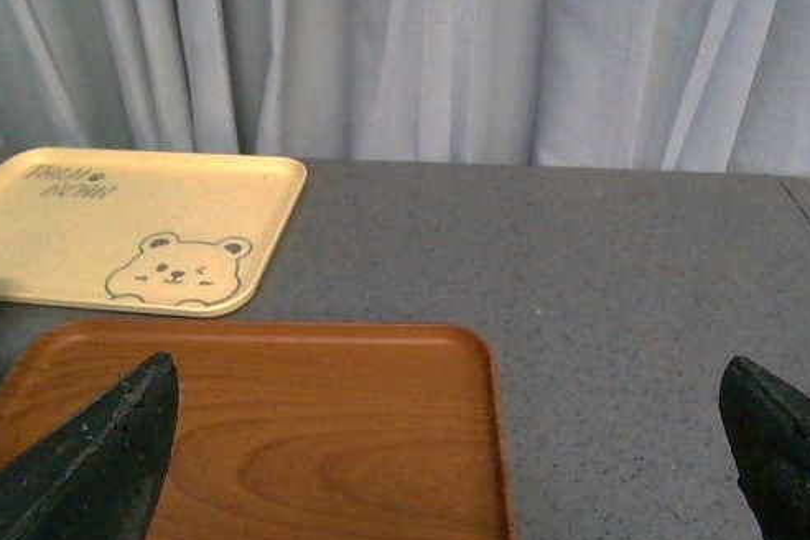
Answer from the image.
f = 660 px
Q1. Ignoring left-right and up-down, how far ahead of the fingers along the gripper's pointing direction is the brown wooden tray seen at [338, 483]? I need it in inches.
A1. about 6.4 in

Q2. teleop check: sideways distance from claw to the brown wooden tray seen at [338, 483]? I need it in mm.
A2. 40 mm to the left

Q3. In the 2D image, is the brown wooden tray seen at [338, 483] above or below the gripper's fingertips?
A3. below

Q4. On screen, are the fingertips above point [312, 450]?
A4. yes

